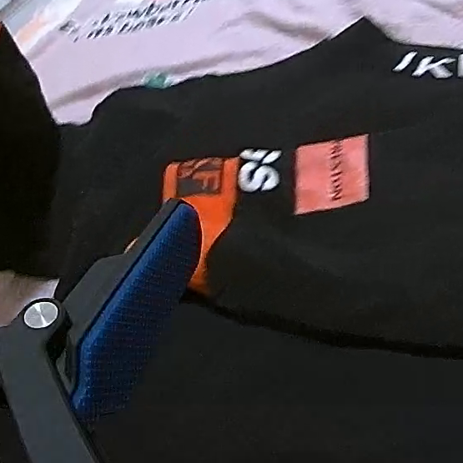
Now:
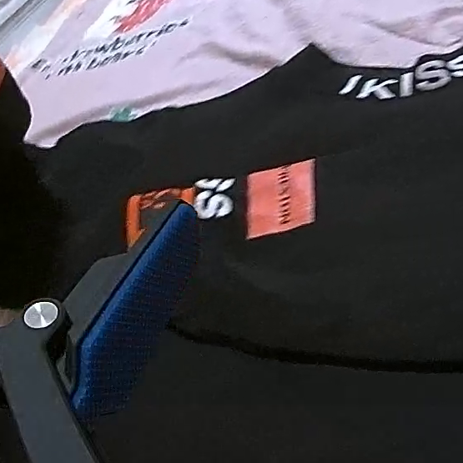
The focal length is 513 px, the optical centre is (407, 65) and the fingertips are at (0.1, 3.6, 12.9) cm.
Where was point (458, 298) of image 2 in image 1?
out of view
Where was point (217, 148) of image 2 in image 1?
[261, 118]
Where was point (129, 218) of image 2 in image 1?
[166, 186]
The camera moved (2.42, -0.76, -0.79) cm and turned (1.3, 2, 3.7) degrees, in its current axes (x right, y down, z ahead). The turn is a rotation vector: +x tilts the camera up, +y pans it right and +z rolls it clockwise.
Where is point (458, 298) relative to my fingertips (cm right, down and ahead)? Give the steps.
In image 1: out of view, so can't triangulate
Estimated depth ~ 19.8 cm
Right of the camera ~ 2.1 cm
Down from the camera ~ 9.7 cm
From the fingertips = (right, down, depth) - fingertips = (2.1, 9.7, 19.8) - (0.1, 3.6, 12.9) = (2.0, 6.1, 6.9) cm
Between the fingers? no
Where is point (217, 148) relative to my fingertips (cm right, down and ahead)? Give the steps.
In image 1: (261, 118)
Lens distortion: too large to triangulate
Estimated depth ~ 31.8 cm
Right of the camera ~ -12.5 cm
Down from the camera ~ 5.4 cm
From the fingertips = (right, down, depth) - fingertips = (-12.5, 5.4, 31.8) - (0.1, 3.6, 12.9) = (-12.6, 1.8, 18.9) cm
Between the fingers? no
